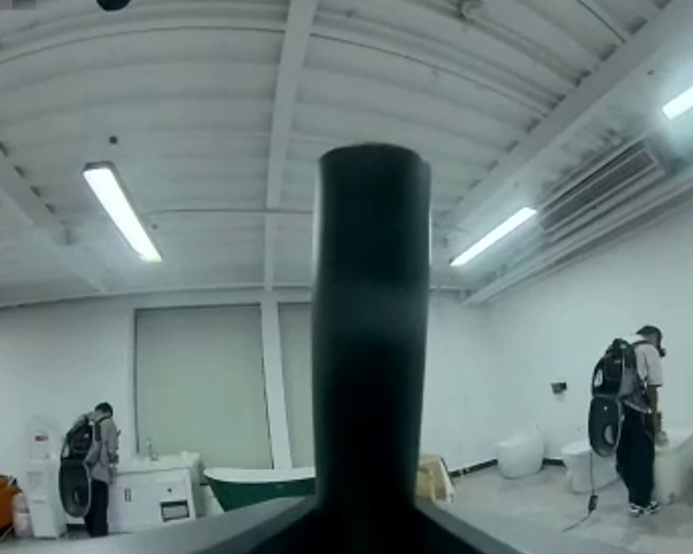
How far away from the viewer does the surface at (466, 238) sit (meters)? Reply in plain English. The surface at (466, 238) sits 3.393 meters from the camera.
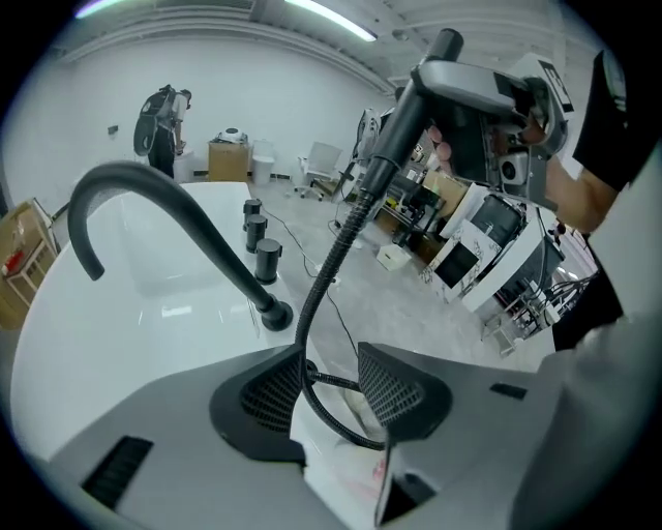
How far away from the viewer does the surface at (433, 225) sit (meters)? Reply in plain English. The surface at (433, 225) sits 2.343 meters from the camera.
